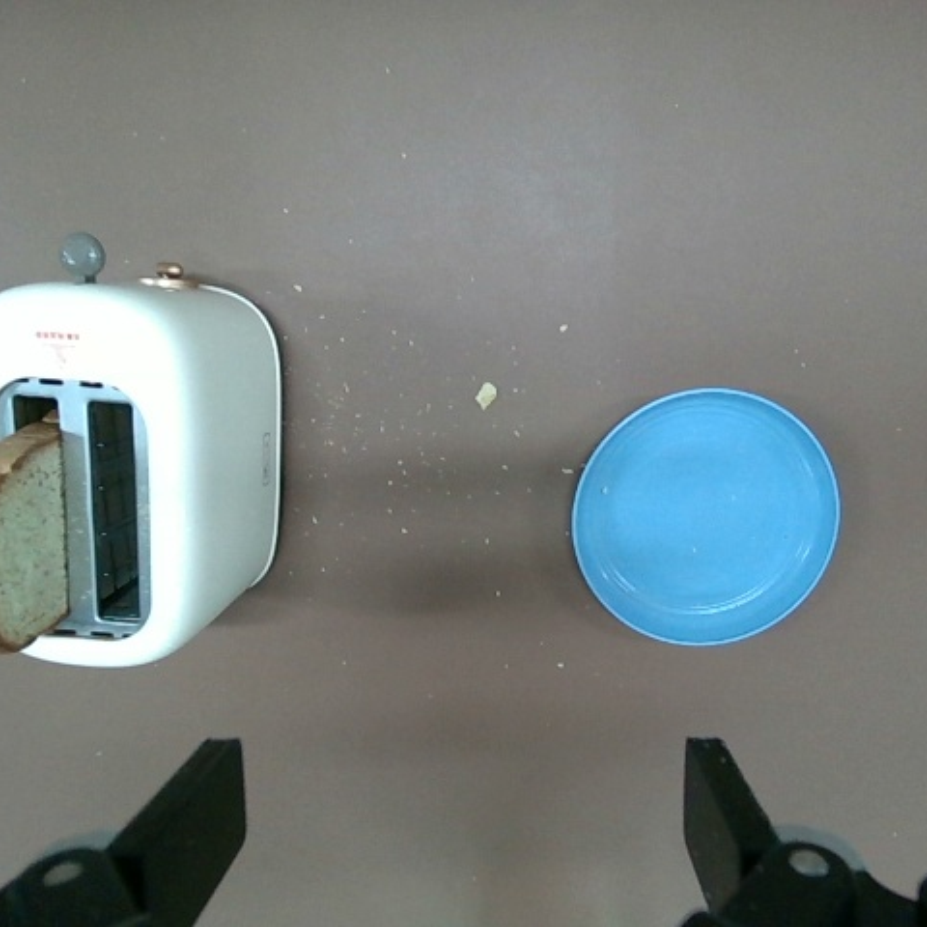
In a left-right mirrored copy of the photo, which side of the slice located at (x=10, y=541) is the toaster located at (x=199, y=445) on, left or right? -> left
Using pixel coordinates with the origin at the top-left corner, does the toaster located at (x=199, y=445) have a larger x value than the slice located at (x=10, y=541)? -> yes
